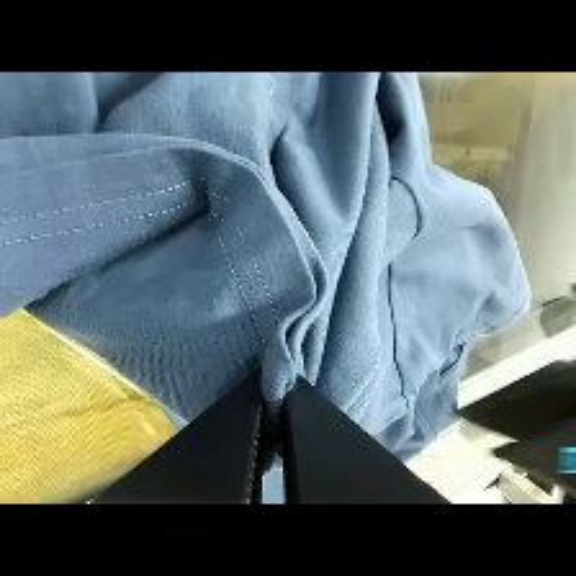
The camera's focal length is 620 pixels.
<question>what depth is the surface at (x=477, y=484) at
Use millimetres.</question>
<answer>517</answer>
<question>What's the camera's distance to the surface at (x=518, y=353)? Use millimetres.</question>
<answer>518</answer>
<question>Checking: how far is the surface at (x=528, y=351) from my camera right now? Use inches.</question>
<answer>20.8</answer>
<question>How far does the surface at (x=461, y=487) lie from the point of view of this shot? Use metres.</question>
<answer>0.500</answer>
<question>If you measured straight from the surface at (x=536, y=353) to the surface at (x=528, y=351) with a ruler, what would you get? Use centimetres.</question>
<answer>1.5</answer>
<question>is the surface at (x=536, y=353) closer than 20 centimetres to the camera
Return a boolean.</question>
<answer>False</answer>
